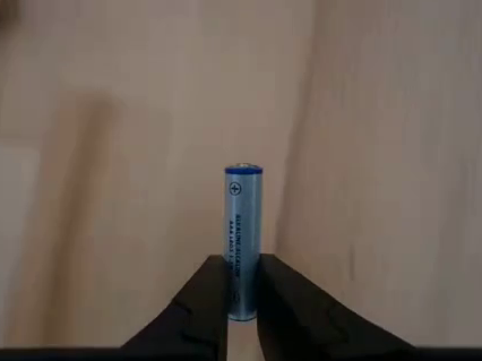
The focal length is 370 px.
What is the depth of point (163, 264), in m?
0.135
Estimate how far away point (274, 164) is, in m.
0.142
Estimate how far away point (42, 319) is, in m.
0.130
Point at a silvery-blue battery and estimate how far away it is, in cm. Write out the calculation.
Position in the image: (242, 231)
Opposite edges: (241, 320), (243, 164)
Span in the image = √((243 - 241)² + (320 - 164)²) = 156 px
Real span ≈ 4.2 cm
Distance from the camera = focal length · real span / span in the image = 370 · 4.2 / 156 = 10.0 cm
